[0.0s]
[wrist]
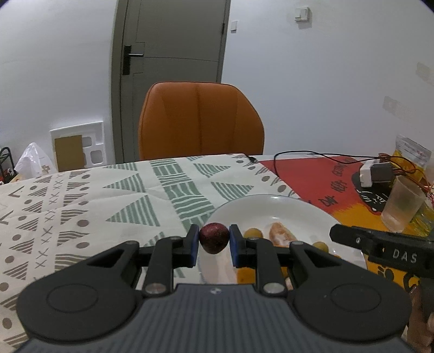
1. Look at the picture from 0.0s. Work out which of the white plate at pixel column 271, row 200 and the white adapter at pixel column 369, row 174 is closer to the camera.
white plate
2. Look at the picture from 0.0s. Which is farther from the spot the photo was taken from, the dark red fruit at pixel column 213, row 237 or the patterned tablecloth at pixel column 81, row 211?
patterned tablecloth
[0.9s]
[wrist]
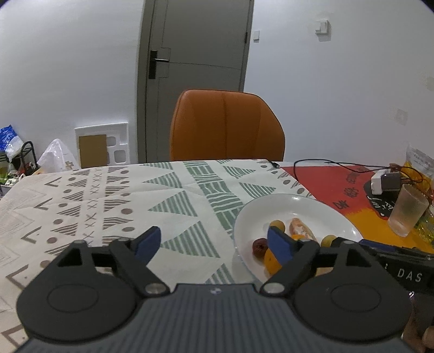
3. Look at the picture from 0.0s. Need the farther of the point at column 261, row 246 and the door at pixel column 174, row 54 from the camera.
door at pixel column 174, row 54
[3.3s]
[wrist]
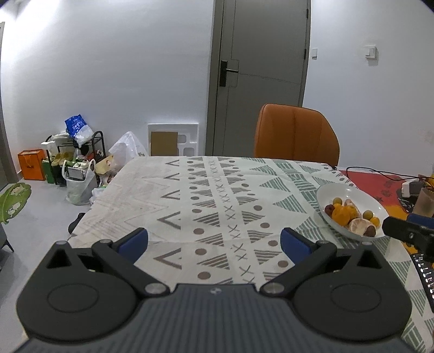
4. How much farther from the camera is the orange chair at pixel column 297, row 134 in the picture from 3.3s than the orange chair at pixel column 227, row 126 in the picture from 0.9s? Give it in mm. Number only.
134
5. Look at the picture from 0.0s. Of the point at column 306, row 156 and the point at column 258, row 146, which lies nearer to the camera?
point at column 306, row 156
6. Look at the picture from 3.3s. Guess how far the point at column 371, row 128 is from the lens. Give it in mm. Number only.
912
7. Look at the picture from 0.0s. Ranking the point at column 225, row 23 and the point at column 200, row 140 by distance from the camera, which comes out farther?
point at column 225, row 23
